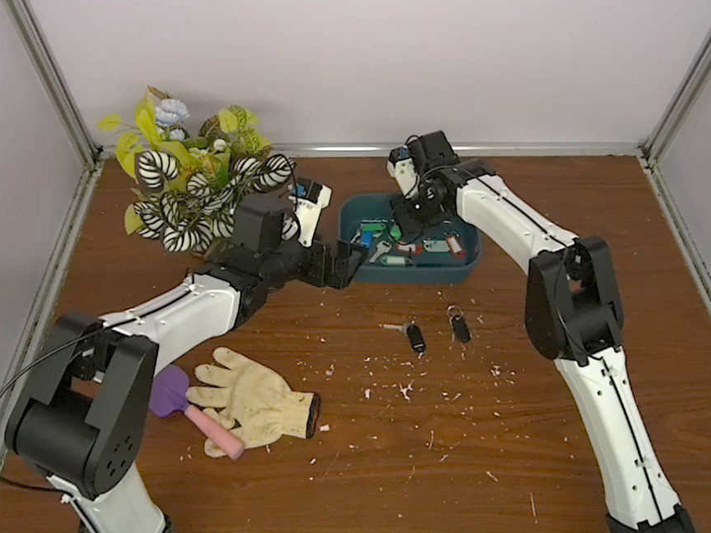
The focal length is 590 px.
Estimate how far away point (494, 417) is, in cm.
88.7
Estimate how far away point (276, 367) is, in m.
0.939
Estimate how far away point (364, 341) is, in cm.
97.3
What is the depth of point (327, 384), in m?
0.922
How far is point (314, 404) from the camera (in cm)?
88.8
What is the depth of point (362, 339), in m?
0.973
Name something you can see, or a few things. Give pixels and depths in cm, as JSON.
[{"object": "artificial potted plant", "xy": [198, 185], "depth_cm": 87.4}, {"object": "beige work glove", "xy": [236, 394], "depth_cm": 90.0}]
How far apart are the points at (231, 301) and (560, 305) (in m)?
0.365
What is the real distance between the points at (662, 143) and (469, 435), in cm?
75.3
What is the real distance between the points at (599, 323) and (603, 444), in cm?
13.5
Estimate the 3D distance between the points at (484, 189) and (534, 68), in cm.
42.6
